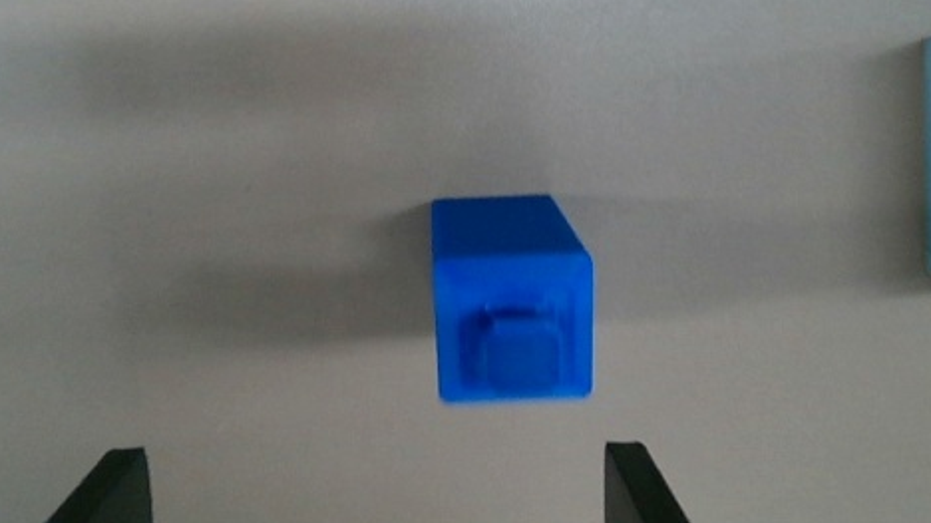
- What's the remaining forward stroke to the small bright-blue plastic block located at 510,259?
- roughly 6.6 centimeters
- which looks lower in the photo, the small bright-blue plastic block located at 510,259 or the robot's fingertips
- the robot's fingertips
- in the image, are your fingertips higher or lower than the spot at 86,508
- higher
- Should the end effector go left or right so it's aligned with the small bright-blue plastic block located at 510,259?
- right
